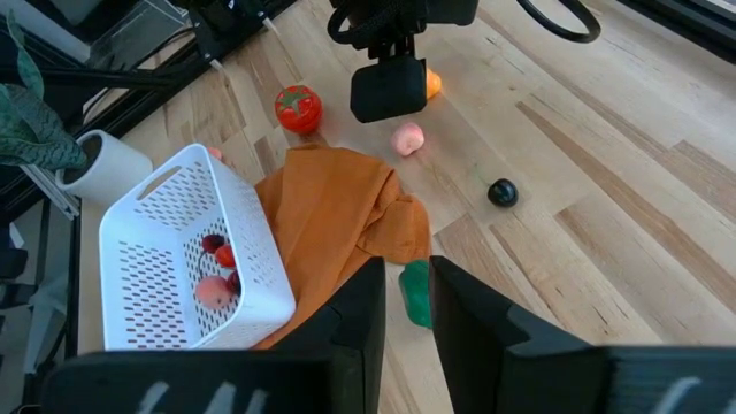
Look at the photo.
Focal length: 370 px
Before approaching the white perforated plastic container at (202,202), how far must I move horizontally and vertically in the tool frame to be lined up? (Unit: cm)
21.1 centimeters to the left, 9.1 centimeters down
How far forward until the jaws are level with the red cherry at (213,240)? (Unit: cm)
~27.0 centimeters
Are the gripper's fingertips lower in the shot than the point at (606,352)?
no
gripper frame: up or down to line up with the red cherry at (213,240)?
down
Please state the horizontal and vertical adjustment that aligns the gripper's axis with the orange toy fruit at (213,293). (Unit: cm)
17.4 centimeters to the left, 15.6 centimeters down
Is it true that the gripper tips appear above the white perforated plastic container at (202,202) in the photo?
no
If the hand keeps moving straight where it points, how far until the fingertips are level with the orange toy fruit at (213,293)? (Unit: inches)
~8.7 inches
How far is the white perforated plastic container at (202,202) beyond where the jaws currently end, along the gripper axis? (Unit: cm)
~30.8 centimeters
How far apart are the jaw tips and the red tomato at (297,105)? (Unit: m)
~0.352 meters
